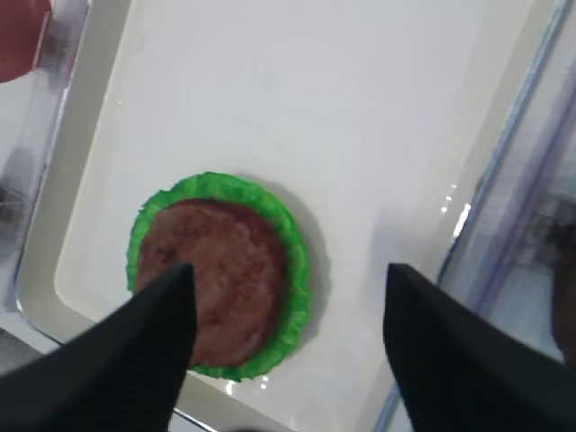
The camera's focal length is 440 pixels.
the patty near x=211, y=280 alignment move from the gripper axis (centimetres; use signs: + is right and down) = -3.9, 5.2
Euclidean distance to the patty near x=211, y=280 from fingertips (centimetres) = 11.1
